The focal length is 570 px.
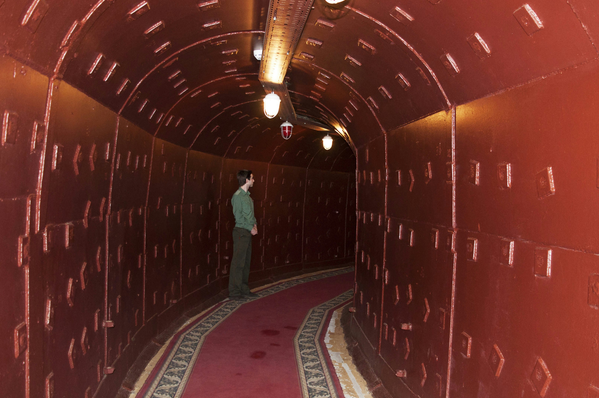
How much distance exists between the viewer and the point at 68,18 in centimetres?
304

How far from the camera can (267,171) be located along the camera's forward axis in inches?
475

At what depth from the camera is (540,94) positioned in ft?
9.25

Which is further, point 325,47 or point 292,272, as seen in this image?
point 292,272

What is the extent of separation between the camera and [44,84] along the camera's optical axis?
10.4 feet

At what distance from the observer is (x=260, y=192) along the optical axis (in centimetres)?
1182

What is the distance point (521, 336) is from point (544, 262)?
48 cm

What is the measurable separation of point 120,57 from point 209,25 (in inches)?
35.9

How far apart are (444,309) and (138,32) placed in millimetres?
2928

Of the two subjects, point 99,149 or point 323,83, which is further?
point 323,83

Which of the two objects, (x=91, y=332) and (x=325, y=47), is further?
(x=325, y=47)

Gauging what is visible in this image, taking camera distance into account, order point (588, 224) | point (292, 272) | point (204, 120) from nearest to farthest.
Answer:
1. point (588, 224)
2. point (204, 120)
3. point (292, 272)

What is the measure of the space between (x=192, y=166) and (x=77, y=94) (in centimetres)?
494

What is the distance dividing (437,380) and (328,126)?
660 cm

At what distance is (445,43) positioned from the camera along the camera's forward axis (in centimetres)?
352

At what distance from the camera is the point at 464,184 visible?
3.80 metres

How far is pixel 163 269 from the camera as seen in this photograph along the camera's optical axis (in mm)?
7453

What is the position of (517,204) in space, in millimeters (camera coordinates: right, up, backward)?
(1199, -31, -3070)

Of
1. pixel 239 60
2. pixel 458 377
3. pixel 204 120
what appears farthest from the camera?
pixel 204 120

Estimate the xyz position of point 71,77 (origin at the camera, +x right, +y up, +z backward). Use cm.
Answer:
(-137, 73, -357)

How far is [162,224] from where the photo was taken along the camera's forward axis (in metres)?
7.36

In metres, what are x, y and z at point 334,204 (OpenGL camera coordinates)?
(0.92, -0.16, -14.84)

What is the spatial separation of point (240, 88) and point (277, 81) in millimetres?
1238
